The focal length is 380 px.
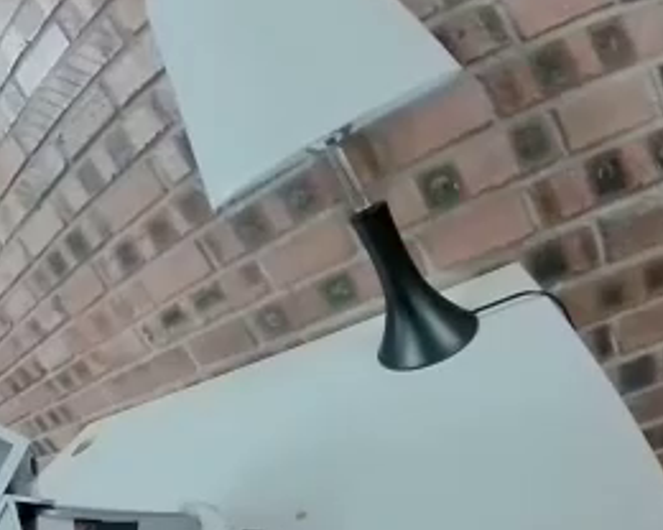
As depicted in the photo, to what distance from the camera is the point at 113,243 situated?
509 millimetres

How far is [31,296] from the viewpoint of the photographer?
573 millimetres

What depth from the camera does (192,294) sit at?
1.688ft

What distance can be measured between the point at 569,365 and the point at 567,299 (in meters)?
0.223

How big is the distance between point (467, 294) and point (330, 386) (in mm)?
176

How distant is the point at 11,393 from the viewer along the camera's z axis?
2.253ft

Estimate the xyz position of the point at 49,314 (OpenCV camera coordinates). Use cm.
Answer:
(-50.9, 7.3, 57.9)

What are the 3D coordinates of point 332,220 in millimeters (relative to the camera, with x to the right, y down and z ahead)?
(2, -51, 455)

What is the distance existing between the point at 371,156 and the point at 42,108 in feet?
1.528

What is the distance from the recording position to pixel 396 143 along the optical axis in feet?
1.376

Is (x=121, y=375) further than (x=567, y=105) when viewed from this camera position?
Yes

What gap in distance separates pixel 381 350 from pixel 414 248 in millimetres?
135

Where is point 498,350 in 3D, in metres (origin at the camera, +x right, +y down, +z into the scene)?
(0.133, 0.063, 0.298)

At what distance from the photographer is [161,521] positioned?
0.596 ft

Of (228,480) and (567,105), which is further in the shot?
(567,105)

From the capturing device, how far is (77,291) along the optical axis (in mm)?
549

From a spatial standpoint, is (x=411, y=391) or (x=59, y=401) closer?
(x=411, y=391)

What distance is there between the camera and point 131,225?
49.6 cm

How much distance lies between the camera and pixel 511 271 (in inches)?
16.31

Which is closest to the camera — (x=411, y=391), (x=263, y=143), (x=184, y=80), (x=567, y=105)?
(x=263, y=143)

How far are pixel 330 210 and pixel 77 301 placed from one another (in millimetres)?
449

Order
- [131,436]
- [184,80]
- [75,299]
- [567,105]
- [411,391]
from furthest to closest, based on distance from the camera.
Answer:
[75,299] → [131,436] → [567,105] → [411,391] → [184,80]

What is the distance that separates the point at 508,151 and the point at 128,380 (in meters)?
0.653
